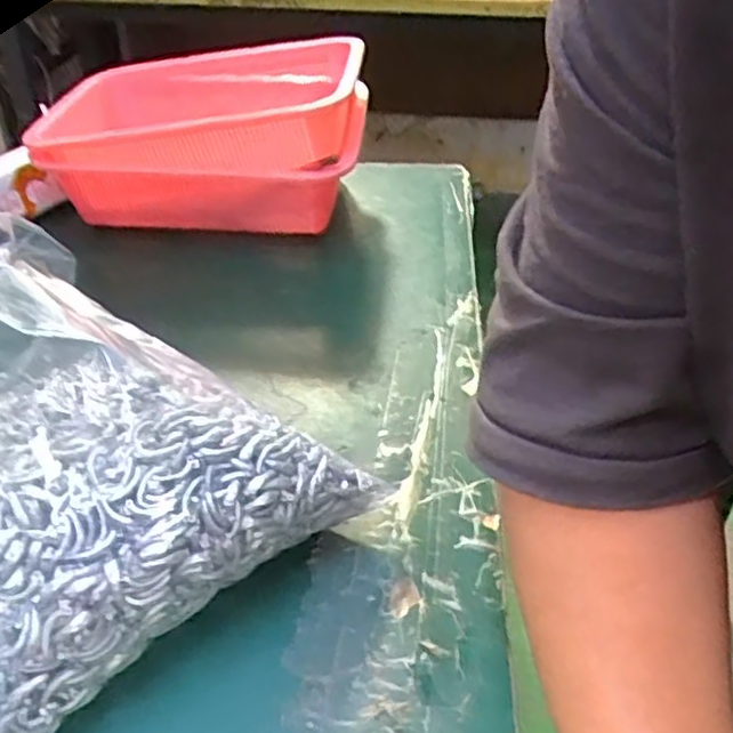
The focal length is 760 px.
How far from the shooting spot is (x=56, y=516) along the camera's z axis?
11.64 inches

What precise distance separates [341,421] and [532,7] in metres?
1.21

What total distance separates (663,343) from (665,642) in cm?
10.6

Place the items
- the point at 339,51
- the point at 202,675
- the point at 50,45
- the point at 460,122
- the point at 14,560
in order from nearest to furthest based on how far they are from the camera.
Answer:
the point at 14,560
the point at 202,675
the point at 339,51
the point at 50,45
the point at 460,122

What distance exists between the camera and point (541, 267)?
267 mm

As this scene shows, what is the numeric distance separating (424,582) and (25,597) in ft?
0.58

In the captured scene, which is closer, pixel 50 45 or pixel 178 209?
pixel 178 209

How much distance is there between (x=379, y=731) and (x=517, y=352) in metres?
0.17

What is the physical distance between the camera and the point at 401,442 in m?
0.44

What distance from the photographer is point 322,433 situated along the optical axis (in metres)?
0.45

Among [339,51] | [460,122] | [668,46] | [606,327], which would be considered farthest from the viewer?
[460,122]

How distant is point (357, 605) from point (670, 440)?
0.548 ft

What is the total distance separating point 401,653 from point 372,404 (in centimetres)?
17.0

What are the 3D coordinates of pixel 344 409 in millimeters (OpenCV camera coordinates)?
(-14, 26, 466)

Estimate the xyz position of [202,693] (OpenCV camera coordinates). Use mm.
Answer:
(-70, 140, 323)

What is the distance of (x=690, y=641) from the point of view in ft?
0.87

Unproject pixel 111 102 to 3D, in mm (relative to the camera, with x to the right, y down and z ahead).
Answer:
(-225, -233, 669)

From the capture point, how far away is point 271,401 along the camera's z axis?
1.532 feet

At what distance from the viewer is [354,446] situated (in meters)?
0.45

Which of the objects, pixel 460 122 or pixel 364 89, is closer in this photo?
pixel 364 89

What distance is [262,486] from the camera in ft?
1.08

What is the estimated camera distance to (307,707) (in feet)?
1.05
